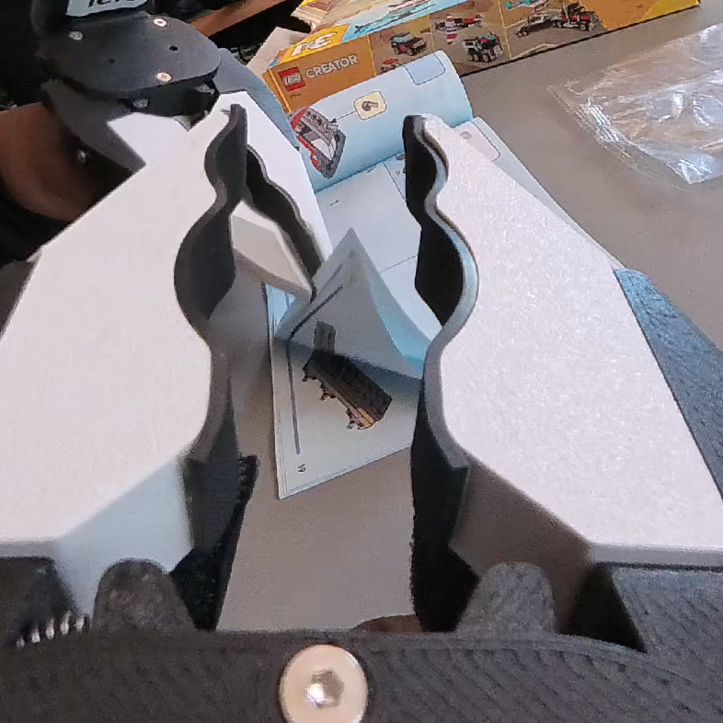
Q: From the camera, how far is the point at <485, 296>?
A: 3.6 inches
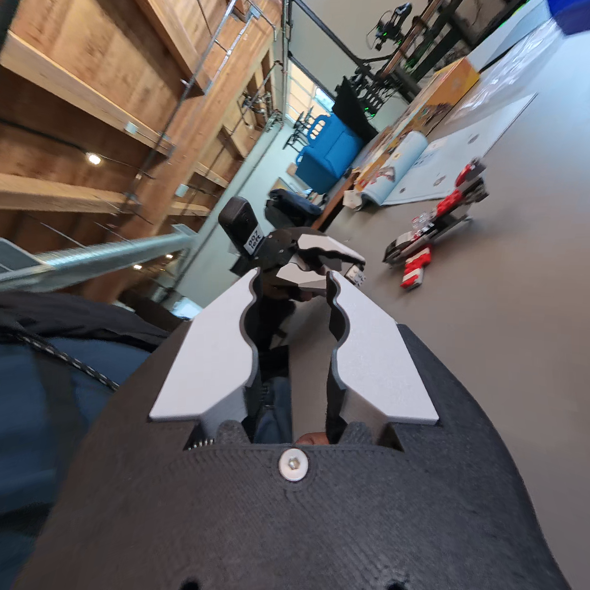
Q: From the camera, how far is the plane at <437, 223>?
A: 8.9 inches
